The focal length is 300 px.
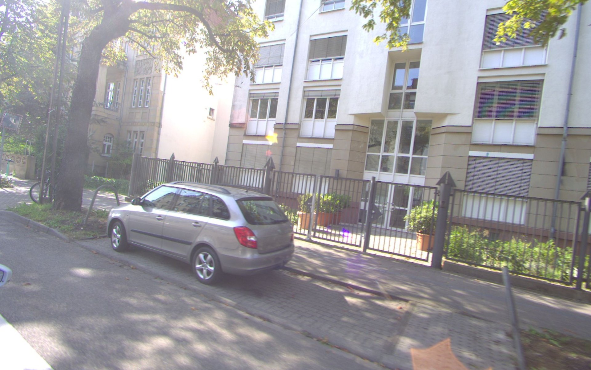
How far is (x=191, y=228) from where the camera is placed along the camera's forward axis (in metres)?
4.94

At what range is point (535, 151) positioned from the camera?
11480mm

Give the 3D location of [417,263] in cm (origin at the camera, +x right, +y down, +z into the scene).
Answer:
(311, 174, 783)

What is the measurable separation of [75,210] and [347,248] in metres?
7.66

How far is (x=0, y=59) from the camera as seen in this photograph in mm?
12247

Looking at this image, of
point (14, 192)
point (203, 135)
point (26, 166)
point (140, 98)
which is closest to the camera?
point (14, 192)

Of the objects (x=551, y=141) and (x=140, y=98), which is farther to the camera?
(x=140, y=98)

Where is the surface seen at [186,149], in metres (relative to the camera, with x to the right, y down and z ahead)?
(-9.16, -3.55, 25.30)

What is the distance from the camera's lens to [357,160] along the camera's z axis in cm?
1511

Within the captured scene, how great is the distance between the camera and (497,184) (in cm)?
1203

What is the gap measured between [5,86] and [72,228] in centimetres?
1523

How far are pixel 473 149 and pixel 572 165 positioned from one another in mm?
3168

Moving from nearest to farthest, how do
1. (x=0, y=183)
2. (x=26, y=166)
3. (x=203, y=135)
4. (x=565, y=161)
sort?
(x=565, y=161)
(x=0, y=183)
(x=26, y=166)
(x=203, y=135)

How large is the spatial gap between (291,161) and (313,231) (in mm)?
6340

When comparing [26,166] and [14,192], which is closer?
[14,192]

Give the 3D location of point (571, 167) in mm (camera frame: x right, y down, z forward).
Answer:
(9865, -874, 10921)

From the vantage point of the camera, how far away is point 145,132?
23.0 metres

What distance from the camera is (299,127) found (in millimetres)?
16593

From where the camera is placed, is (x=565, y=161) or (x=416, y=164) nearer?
(x=565, y=161)

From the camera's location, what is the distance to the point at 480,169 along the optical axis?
40.5 feet

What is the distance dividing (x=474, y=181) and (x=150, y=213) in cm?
1211

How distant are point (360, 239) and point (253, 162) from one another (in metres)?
9.39

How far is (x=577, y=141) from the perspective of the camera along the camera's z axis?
1091 centimetres
